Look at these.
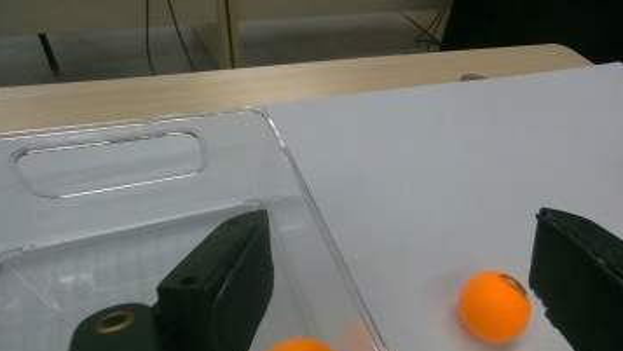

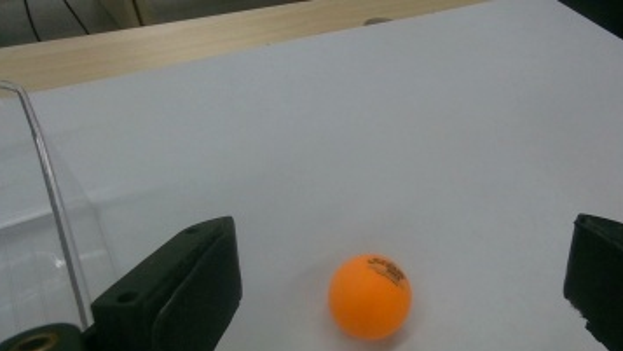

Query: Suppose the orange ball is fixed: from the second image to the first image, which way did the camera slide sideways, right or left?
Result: Left
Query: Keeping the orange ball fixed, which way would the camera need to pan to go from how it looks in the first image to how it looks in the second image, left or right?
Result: Right
